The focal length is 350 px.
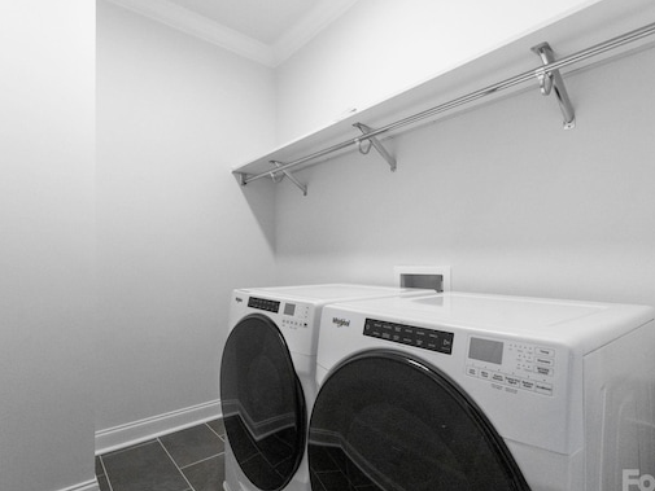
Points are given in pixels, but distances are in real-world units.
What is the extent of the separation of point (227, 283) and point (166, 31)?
158cm

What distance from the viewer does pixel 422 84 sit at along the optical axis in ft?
4.07

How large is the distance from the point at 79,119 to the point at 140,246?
77 centimetres

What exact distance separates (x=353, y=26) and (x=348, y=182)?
871mm

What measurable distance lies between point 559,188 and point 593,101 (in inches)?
10.8

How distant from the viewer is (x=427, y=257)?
5.13 ft

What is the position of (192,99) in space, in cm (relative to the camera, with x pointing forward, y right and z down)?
(228, -85, -92)

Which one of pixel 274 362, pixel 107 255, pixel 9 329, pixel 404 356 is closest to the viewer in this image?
pixel 404 356

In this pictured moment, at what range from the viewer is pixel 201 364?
7.43ft

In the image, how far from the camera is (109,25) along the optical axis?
202 centimetres

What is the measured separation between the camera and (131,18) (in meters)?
2.09

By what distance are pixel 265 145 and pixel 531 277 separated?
201 cm

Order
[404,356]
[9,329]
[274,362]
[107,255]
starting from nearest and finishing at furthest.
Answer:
[404,356] < [274,362] < [9,329] < [107,255]

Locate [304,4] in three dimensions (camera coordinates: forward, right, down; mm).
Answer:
(2133, -133, -1426)

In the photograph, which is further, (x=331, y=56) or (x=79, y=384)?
(x=331, y=56)

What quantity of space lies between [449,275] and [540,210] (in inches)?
16.9

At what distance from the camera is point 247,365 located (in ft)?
4.25

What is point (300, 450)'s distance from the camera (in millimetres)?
1024

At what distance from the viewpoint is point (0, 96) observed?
4.48ft

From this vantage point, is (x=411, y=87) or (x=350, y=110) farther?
(x=350, y=110)

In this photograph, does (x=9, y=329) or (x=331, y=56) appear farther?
(x=331, y=56)

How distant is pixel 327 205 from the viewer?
2.16 meters

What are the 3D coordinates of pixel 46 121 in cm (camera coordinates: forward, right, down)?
(144, -110, -49)
